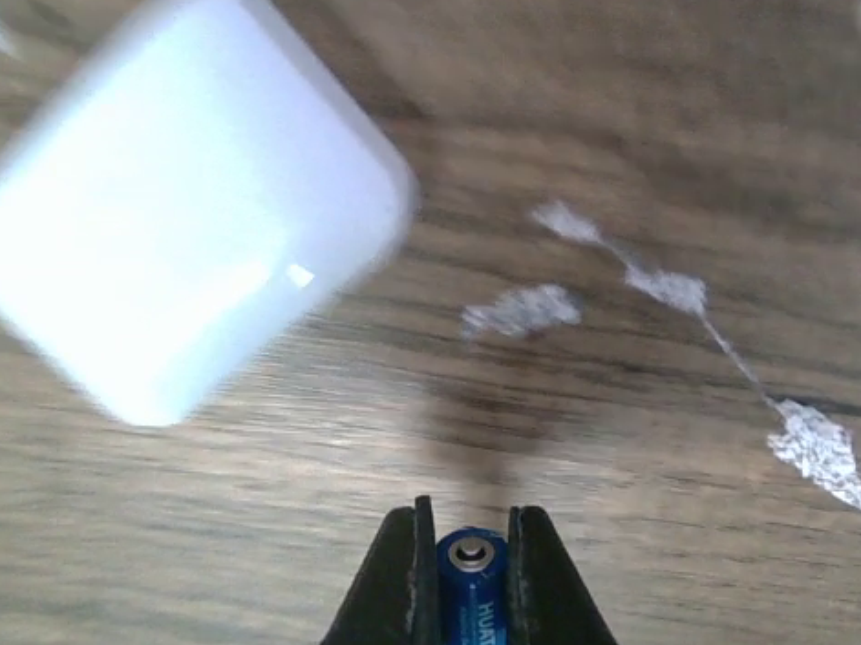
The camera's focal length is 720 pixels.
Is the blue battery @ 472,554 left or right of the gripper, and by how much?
I'd say 4 mm left.

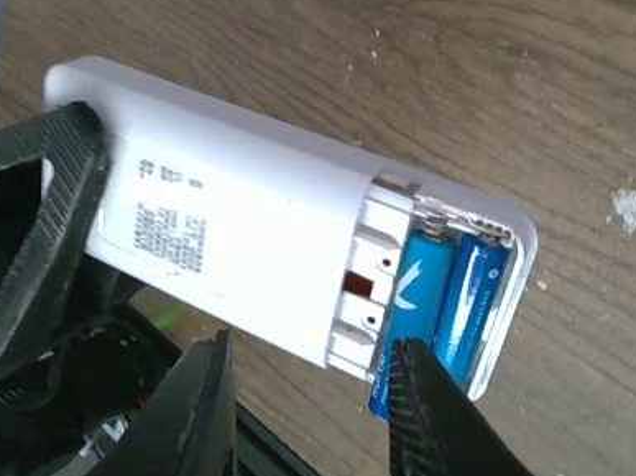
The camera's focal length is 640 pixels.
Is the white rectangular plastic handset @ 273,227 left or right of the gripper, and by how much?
I'd say 14 mm left.

